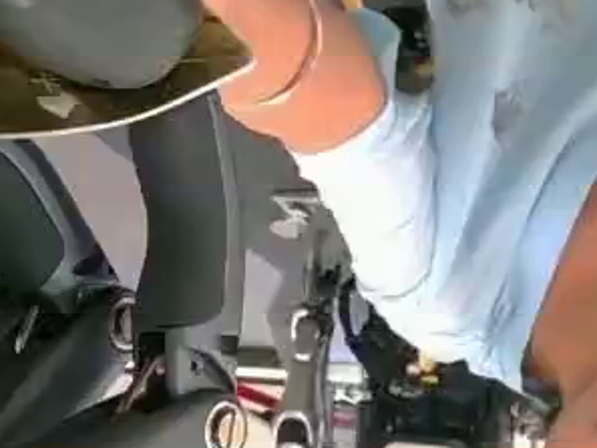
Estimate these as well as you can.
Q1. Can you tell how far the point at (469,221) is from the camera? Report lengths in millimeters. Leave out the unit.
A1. 705

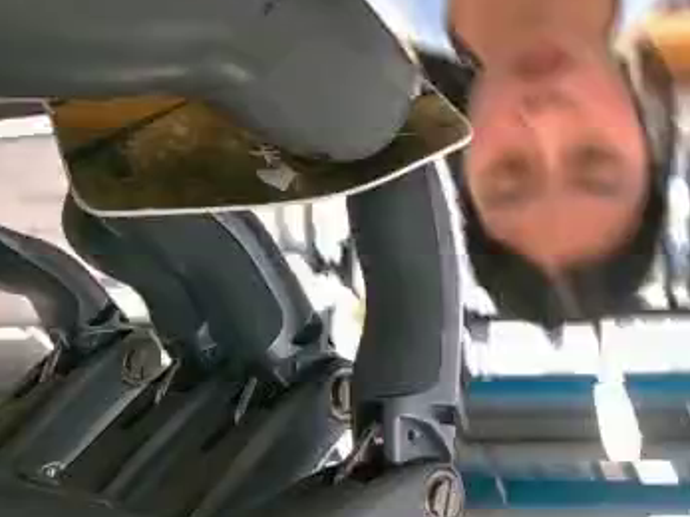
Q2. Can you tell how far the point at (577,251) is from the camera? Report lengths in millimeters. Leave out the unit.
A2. 607

